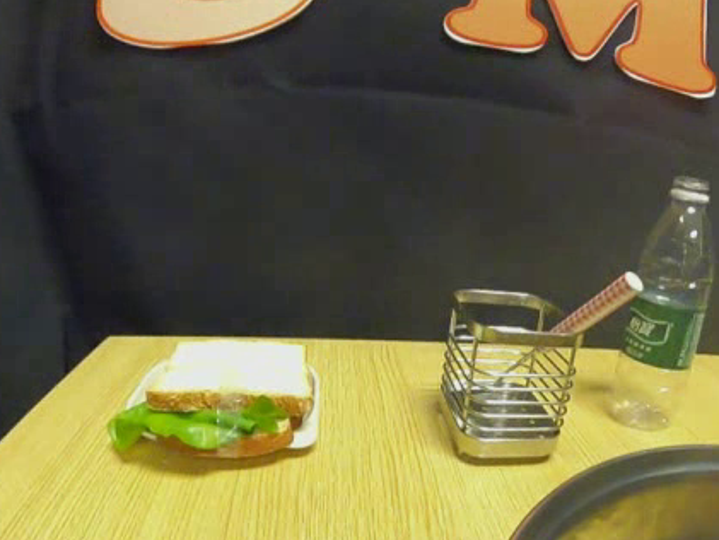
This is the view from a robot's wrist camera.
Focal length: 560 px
Along the optical axis, the spot at (72, 84) is offset behind the spot at (50, 470) by 11.3 inches.
The depth at the spot at (610, 188) is 24.6 inches.
The depth of the spot at (612, 99) is 23.5 inches.
The z-distance from the camera to the spot at (368, 520) is 10.6 inches.
A string stretched from the spot at (347, 298) to the spot at (569, 183) would measure 12.3 inches.
